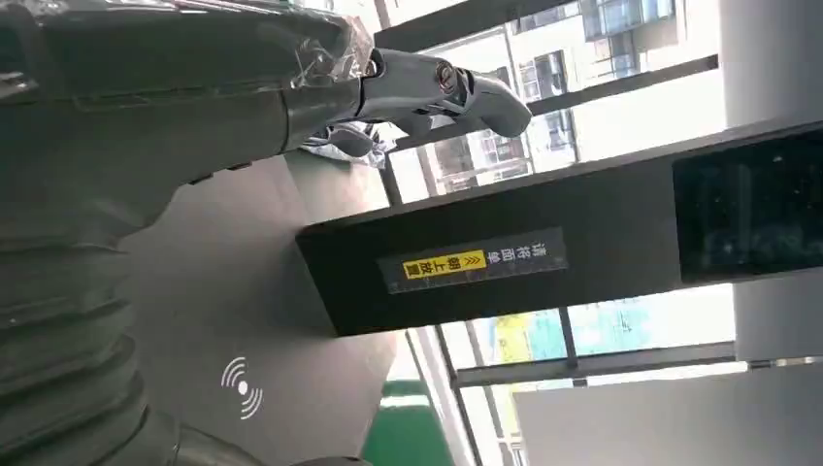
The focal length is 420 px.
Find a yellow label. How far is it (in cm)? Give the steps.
Location: (464, 261)
Edges: (405, 271), (484, 258)
Apparent size = sqrt((484 - 405)**2 + (271 - 258)**2) = 80 px
Physical size ~ 9.5 cm
Depth = focal length * physical size / apparent size = 420 * 9.5 / 80 = 49.9 cm
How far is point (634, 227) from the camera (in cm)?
41.6
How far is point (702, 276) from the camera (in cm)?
41.8
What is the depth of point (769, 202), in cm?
37.9
